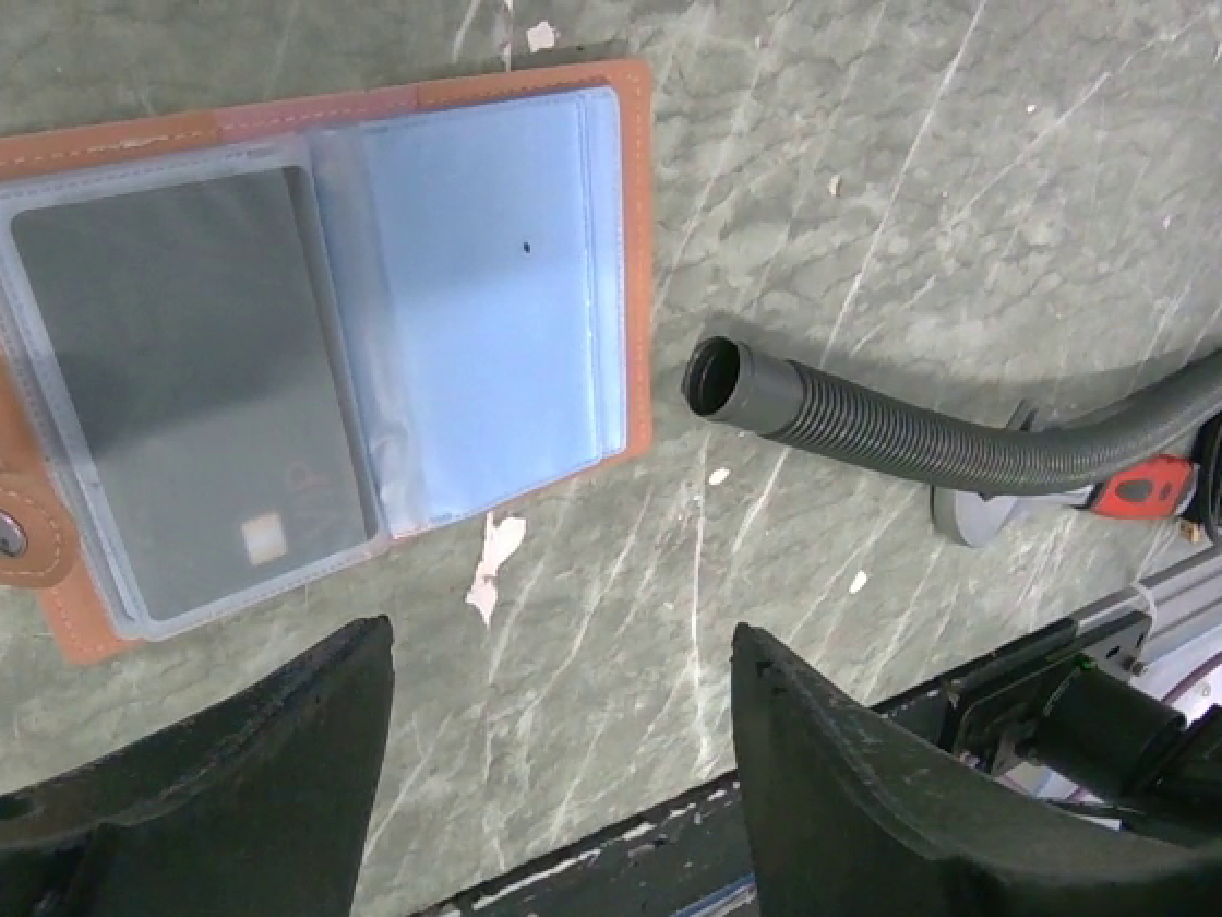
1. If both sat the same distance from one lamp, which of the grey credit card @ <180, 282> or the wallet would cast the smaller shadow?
the grey credit card
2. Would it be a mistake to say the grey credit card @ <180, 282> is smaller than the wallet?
no
